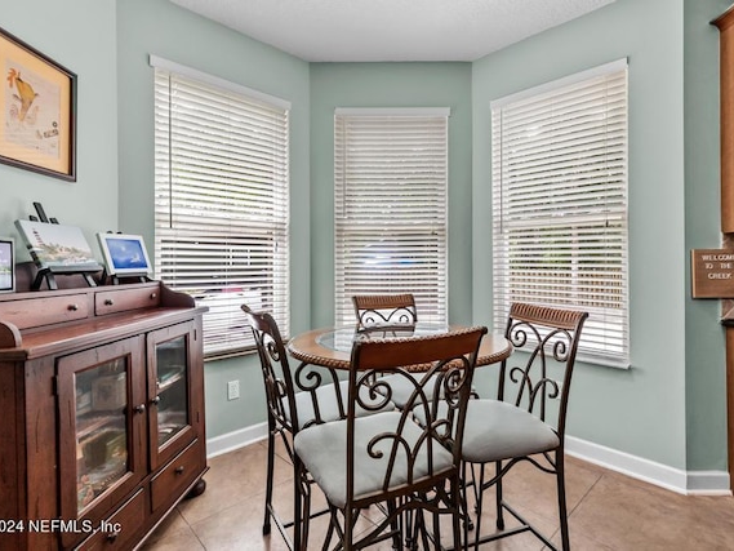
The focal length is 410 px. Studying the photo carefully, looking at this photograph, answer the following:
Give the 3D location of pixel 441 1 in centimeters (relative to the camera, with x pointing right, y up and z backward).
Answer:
(46, 166, -245)

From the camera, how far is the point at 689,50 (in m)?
2.11

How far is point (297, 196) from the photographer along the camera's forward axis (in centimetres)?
312

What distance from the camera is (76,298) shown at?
64.2 inches

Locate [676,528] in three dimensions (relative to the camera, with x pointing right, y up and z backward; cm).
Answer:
(145, -118, -184)

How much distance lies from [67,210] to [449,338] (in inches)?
76.6

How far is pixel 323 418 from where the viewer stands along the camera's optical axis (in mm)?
1721

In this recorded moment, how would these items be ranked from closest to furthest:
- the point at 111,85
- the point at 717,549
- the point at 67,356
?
the point at 67,356, the point at 717,549, the point at 111,85

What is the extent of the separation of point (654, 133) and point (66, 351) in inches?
115

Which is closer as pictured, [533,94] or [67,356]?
[67,356]

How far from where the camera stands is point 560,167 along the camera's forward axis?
8.68ft

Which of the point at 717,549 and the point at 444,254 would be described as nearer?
the point at 717,549

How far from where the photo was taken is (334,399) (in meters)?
1.89

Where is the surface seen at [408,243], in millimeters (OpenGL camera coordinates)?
(327, 251, -3154)

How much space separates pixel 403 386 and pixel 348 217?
60.3 inches

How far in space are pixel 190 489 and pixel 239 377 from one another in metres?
0.84

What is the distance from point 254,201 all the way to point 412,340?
2.13 metres

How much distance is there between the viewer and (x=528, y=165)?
2804 mm

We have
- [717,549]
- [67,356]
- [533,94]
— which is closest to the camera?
[67,356]

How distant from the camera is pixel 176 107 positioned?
2549 millimetres

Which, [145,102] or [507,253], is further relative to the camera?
[507,253]

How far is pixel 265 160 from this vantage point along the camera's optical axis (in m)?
2.95

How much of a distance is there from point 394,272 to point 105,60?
217 centimetres
